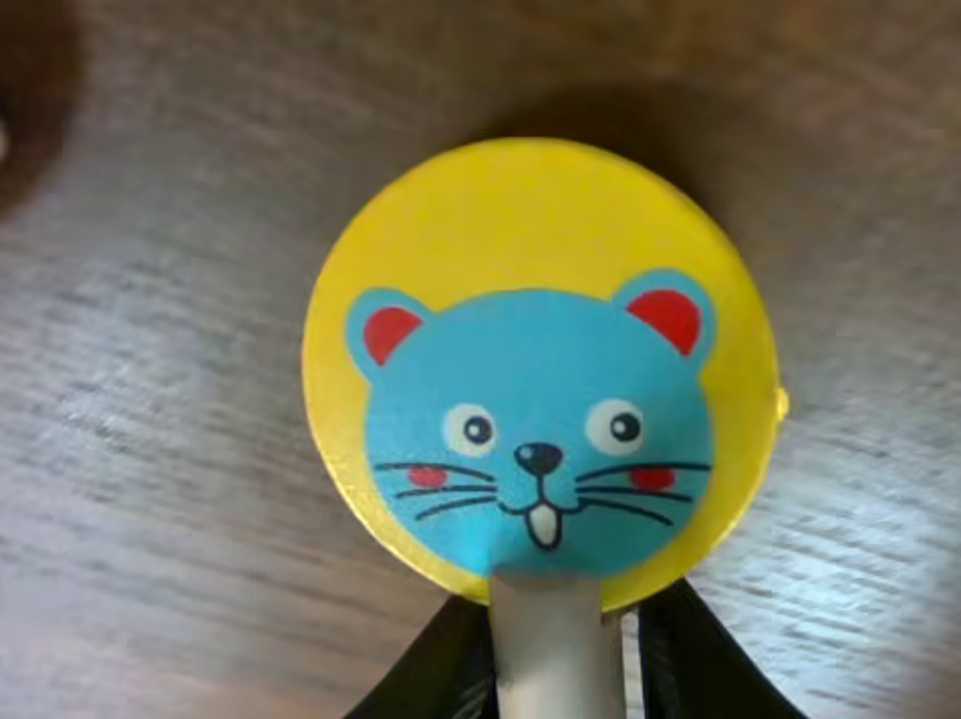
Looking at this photo, what's the depth of the yellow disc?
The yellow disc sits about 2.6 inches away.
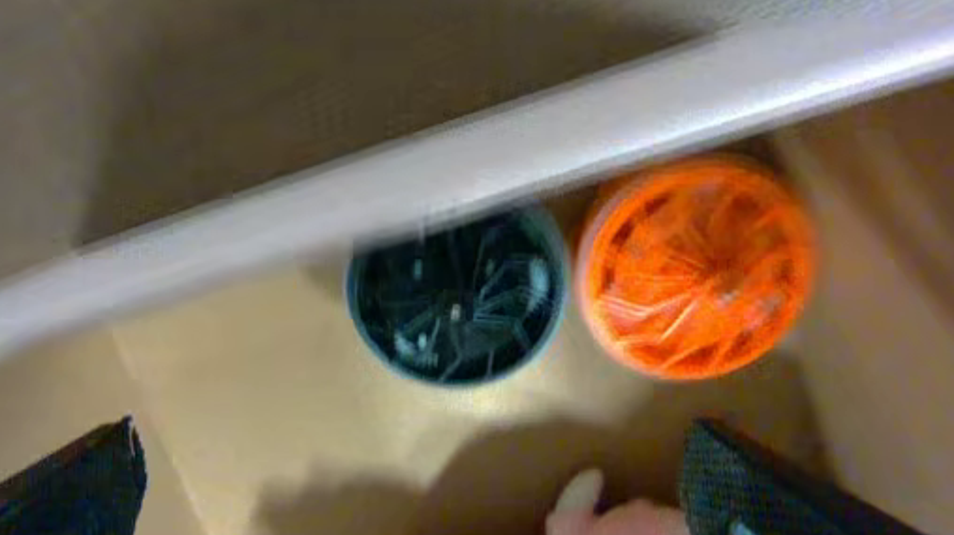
Looking at this photo, what's the depth of the orange toy?
The orange toy sits about 5.3 inches away.
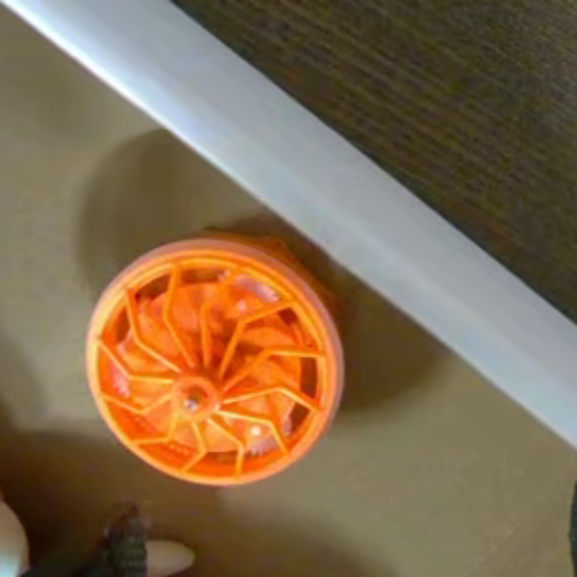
Looking at this photo, what's the depth of the orange disc?
The orange disc sits about 5.1 inches away.
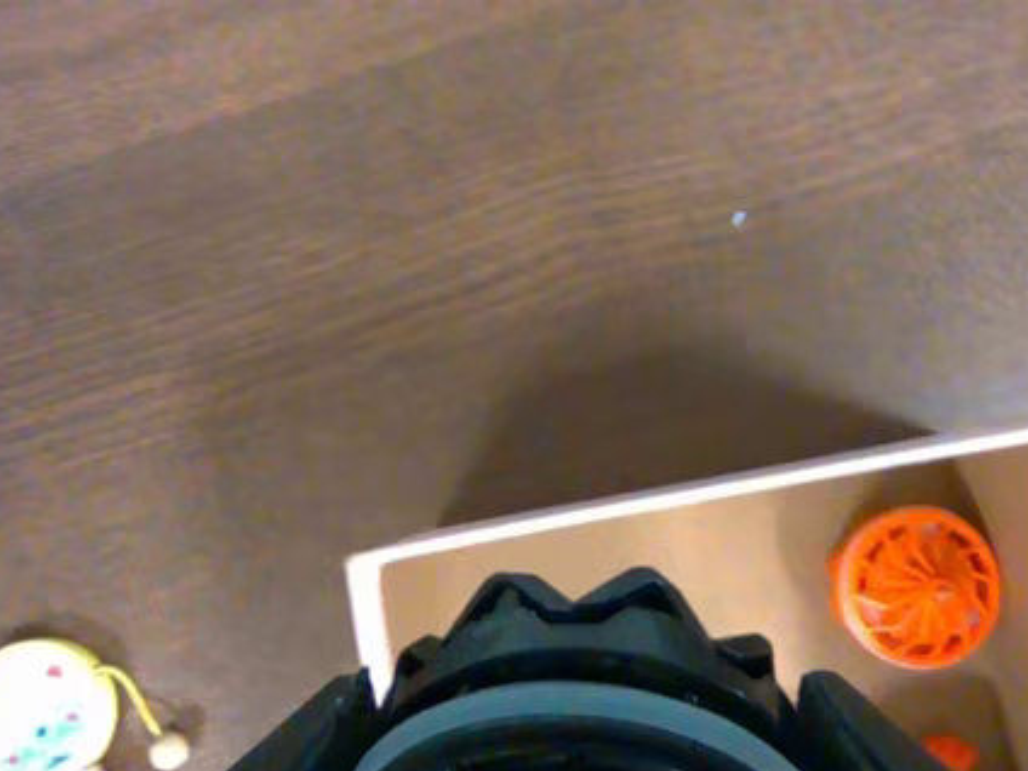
Looking at this photo, what's the depth of the orange disc at (917, 573)?
The orange disc at (917, 573) sits about 9.8 inches away.
